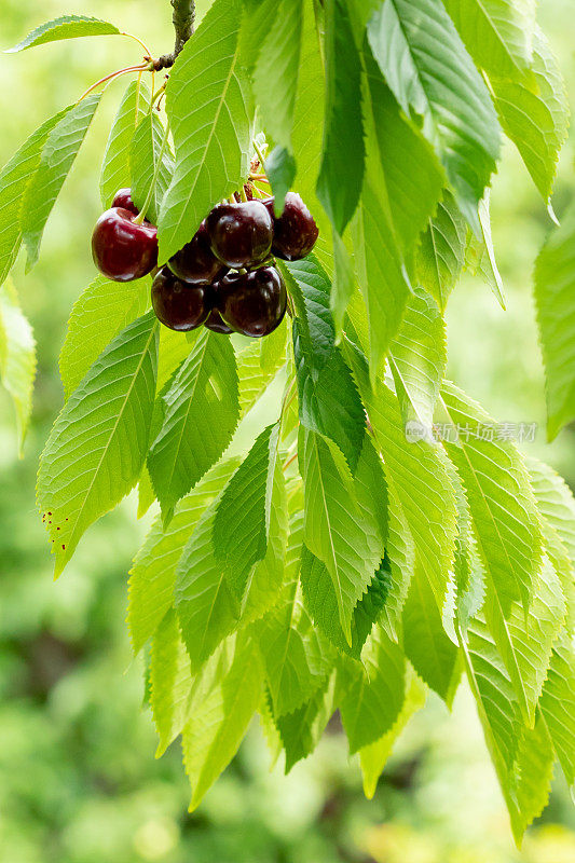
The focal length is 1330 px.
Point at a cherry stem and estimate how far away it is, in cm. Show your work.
Location: (154, 179)
Edges: (139, 223), (168, 123)
Size in the image = sqrt((168 - 139)**2 + (223 - 123)**2) = 104 px
Actual size ~ 3.8 cm
Distance = focal length * actual size / size in the image = 1330 * 3.8 / 104 = 48.6 cm
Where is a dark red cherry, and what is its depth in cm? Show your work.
Location: (124, 246)
Edges: (106, 210), (140, 277)
Size in the image = sqrt((140 - 106)**2 + (277 - 210)**2) = 75 px
Actual size ~ 2.7 cm
Distance = focal length * actual size / size in the image = 1330 * 2.7 / 75 = 47.9 cm
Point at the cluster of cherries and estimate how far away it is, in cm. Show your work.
Location: (210, 262)
Edges: (94, 258), (307, 254)
Size in the image = sqrt((307 - 94)**2 + (258 - 254)**2) = 213 px
Actual size ~ 7.4 cm
Distance = focal length * actual size / size in the image = 1330 * 7.4 / 213 = 46.2 cm
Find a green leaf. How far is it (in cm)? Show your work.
Location: (413, 480)
Edges: (351, 348), (441, 607)
Size in the image = sqrt((441 - 351)**2 + (607 - 348)**2) = 274 px
Actual size ~ 9.1 cm
Distance = focal length * actual size / size in the image = 1330 * 9.1 / 274 = 44.2 cm
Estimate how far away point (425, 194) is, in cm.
35.5
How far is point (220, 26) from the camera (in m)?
0.416
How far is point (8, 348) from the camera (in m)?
0.595
